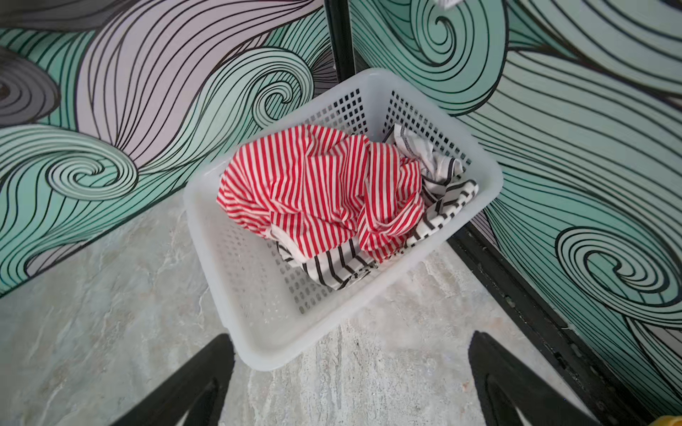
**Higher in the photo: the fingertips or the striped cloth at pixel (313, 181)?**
In the photo, the striped cloth at pixel (313, 181) appears higher than the fingertips.

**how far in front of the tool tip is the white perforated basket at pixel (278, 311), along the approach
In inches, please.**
Still 6.6 inches.

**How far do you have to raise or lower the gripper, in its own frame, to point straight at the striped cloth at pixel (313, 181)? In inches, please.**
You'd move 0.9 inches down.

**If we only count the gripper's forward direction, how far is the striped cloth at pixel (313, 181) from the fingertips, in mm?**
Still 237 millimeters.

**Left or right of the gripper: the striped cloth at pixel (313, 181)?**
The answer is left.

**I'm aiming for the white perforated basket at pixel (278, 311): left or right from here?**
Going by the photo, left.

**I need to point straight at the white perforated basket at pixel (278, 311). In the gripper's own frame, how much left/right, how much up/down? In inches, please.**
Move 3.6 inches left and 6.7 inches down.

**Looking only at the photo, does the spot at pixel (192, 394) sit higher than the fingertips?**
No.

